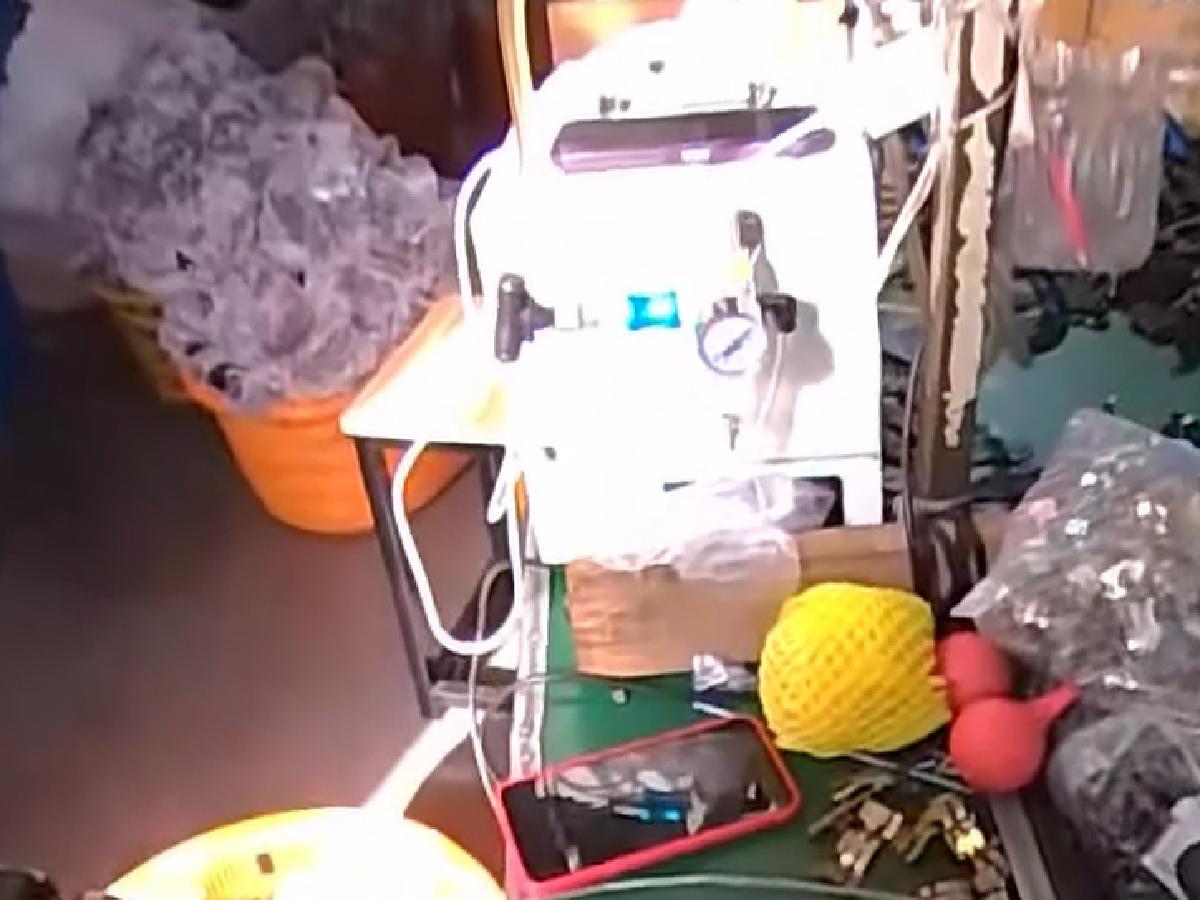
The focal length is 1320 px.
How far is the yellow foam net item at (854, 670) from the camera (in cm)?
75.4
